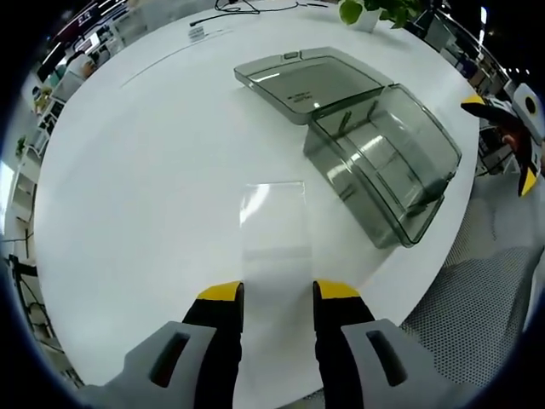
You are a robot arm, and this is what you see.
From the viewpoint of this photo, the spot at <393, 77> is 23 centimetres away.
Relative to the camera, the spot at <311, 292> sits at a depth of 12 centimetres.
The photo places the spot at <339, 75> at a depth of 17 centimetres.
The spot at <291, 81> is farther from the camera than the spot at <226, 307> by 8 centimetres.
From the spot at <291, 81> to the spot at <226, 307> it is 20 centimetres.
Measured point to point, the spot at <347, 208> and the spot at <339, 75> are 17 centimetres apart.
